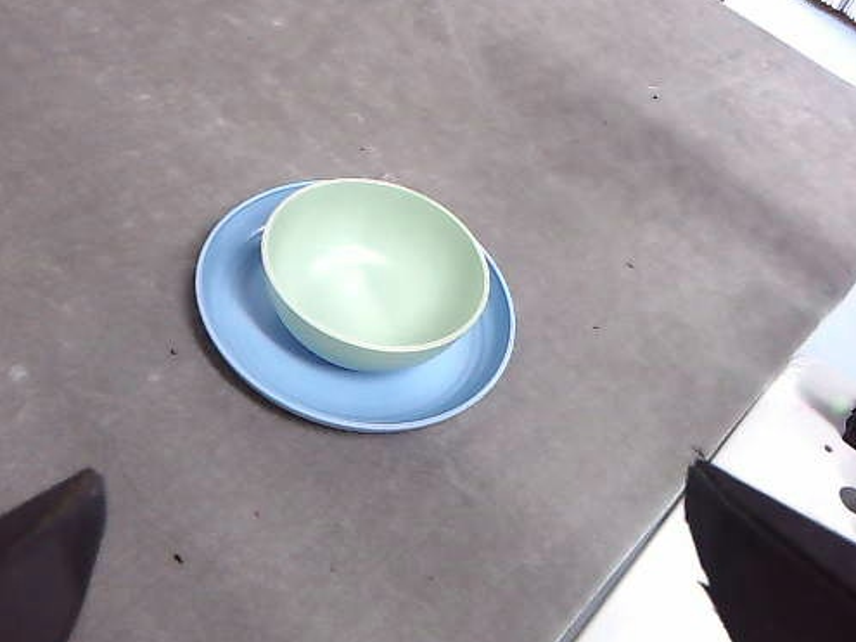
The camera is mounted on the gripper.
### I need to center on the bowl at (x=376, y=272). Shift left or right? Return JSON.
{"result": "left"}

### How far do the arm's fingertips sit from the plate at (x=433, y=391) (cm)? Return JSON.
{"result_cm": 34.8}

### Question for the scene: gripper goes 80cm ahead in its facing direction — is the bowl still beyond it? Return JSON.
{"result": false}

